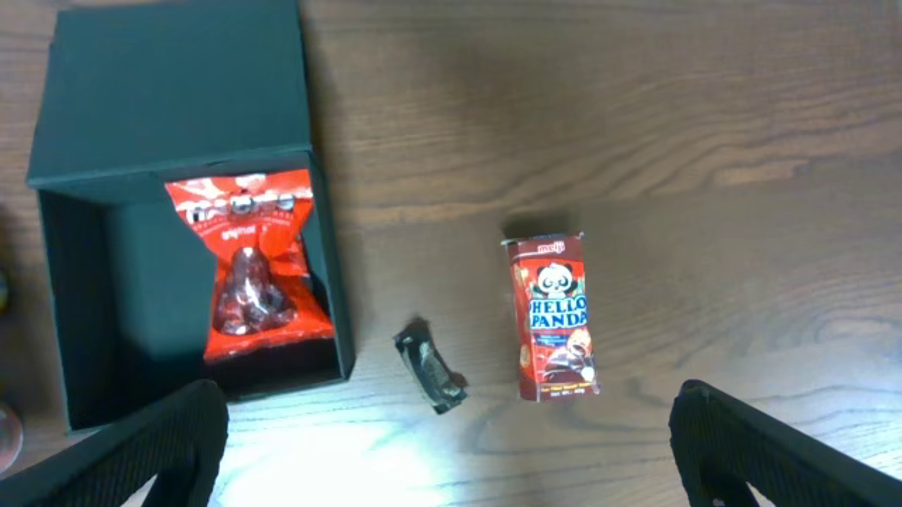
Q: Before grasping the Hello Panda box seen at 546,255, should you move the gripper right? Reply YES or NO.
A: YES
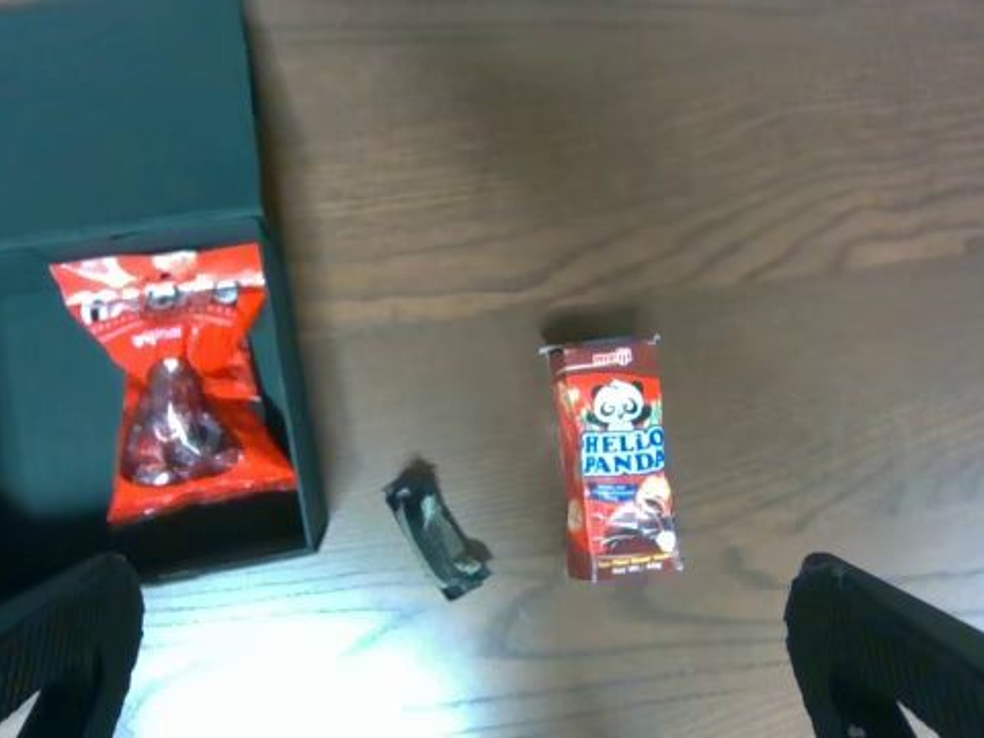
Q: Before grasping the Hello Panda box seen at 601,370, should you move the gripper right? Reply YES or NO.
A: YES
